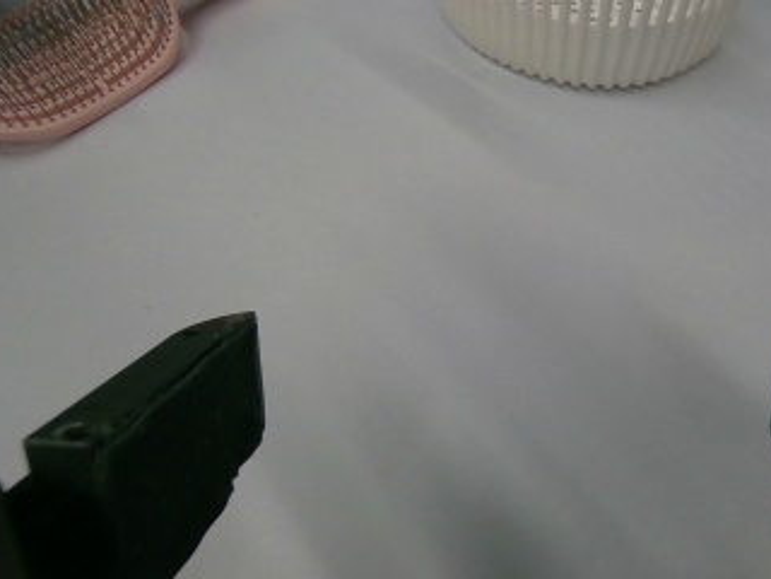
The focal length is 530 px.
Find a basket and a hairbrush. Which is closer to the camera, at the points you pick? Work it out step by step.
Basket: pixel (593, 42), depth: about 21.4 cm
Hairbrush: pixel (63, 66), depth: about 25.0 cm
Compare the depths: 21.4 < 25.0
Closer: basket
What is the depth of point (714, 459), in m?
0.145
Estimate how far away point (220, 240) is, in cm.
20.0
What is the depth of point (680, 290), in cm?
17.6
